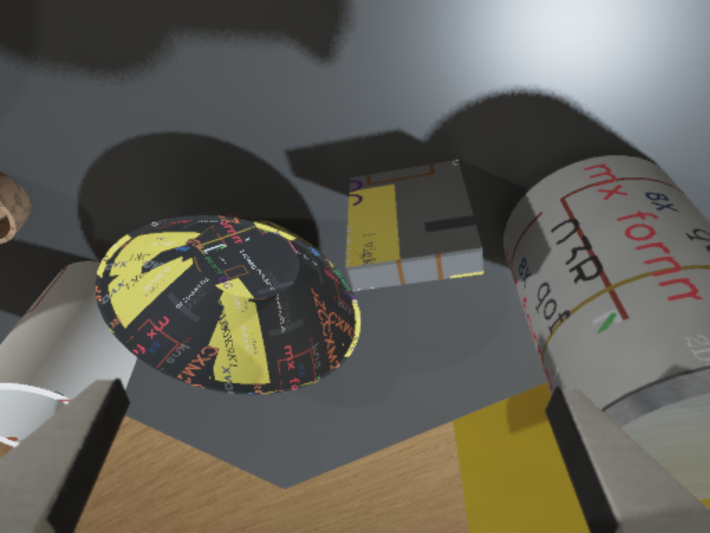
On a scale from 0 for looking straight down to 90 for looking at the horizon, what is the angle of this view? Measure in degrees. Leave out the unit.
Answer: 42
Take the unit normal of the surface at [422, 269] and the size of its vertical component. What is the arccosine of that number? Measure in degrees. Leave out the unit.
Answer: 0
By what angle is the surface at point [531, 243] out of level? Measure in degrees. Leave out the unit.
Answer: 90
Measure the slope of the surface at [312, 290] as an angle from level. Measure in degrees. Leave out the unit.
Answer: 51
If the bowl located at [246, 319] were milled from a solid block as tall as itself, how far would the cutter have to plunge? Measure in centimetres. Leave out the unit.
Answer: 3.8
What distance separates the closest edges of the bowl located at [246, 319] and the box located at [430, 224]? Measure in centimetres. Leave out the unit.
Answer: 0.7
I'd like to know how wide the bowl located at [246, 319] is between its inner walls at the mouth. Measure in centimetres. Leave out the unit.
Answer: 10.6
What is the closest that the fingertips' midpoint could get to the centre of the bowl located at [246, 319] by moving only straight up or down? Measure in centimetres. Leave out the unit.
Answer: 8.5
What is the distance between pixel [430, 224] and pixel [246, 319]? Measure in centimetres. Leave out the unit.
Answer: 12.0
